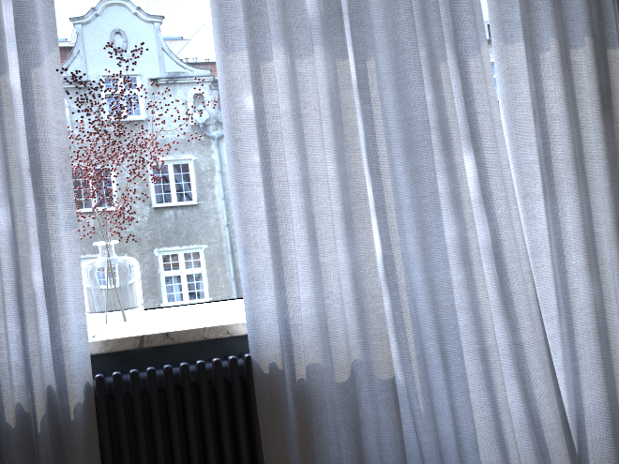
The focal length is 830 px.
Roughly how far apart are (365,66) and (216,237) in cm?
76

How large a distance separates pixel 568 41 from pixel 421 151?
2.13 feet

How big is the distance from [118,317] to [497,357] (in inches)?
44.4

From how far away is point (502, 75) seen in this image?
8.71ft

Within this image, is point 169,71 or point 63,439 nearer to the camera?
point 63,439

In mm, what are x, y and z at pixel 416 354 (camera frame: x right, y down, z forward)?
(317, 363, 2432)

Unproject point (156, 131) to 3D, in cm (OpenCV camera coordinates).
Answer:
(-48, -32, 268)

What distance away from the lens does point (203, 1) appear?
2.87 metres

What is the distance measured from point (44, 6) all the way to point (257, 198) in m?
0.78

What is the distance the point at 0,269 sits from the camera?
224cm

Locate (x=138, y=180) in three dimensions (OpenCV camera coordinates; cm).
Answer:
(-55, -17, 275)

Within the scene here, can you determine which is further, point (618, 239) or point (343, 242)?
point (618, 239)

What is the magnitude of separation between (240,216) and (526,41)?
42.7 inches

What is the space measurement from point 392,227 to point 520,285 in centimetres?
44

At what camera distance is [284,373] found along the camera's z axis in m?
2.40

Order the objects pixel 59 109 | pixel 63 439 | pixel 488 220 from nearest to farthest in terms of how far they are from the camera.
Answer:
pixel 63 439
pixel 59 109
pixel 488 220

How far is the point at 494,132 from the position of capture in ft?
8.48

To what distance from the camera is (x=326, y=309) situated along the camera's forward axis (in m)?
2.40

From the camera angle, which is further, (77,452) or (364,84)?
(364,84)

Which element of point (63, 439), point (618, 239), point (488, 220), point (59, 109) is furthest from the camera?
point (618, 239)

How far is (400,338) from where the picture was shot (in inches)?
95.7

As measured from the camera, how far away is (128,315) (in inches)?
97.4

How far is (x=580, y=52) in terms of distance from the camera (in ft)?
8.79
